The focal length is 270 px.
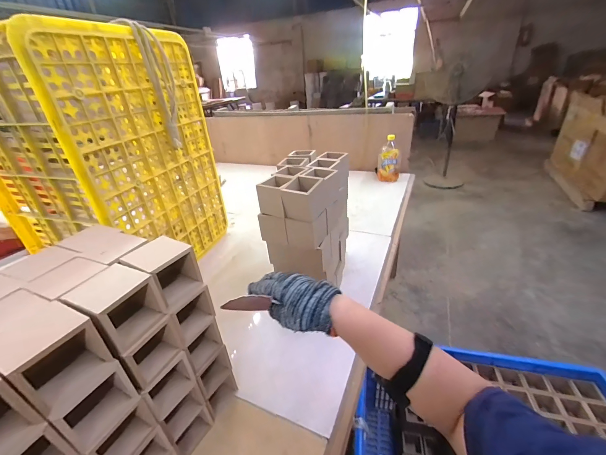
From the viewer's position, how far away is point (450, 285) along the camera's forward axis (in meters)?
1.668

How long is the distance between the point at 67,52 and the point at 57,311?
0.458 m

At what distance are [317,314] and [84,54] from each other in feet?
1.971

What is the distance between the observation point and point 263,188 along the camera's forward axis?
0.520 metres

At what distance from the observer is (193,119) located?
0.762m

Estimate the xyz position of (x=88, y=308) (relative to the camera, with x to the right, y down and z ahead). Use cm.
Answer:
(-20.6, 7.8, 26.3)

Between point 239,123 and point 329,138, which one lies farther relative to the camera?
point 239,123

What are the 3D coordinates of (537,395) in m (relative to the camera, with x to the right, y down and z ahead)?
(0.647, 0.464, 0.756)

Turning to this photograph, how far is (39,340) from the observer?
23.2 cm

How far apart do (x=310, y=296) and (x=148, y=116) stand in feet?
1.882

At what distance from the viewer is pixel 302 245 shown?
54.0 cm

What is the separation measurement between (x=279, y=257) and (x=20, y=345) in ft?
1.311

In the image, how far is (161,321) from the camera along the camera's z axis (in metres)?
0.323

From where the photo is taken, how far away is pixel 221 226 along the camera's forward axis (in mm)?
936

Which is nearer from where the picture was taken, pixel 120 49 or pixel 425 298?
pixel 120 49

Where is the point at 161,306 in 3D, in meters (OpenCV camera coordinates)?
(-0.168, 0.094, 0.325)

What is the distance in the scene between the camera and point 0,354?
0.722 feet

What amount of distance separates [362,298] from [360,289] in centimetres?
3.0

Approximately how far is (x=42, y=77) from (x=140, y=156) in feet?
0.678

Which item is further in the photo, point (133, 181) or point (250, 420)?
point (133, 181)

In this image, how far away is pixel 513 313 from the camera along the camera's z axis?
1364 mm

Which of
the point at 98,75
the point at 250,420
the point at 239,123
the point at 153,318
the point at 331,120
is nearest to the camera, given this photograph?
the point at 153,318

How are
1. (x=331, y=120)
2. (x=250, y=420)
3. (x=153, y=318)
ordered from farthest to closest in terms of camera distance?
(x=331, y=120), (x=250, y=420), (x=153, y=318)
